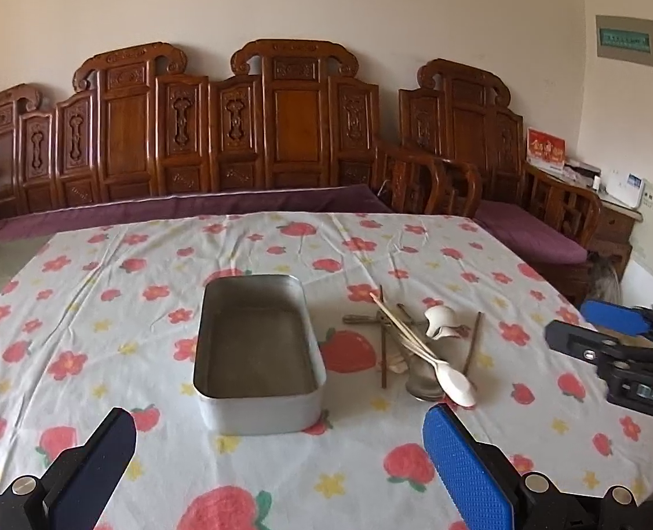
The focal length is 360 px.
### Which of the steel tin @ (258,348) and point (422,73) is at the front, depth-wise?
steel tin @ (258,348)

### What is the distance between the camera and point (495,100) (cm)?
150

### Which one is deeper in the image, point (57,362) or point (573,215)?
point (573,215)

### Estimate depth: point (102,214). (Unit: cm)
113

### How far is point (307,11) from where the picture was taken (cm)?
125

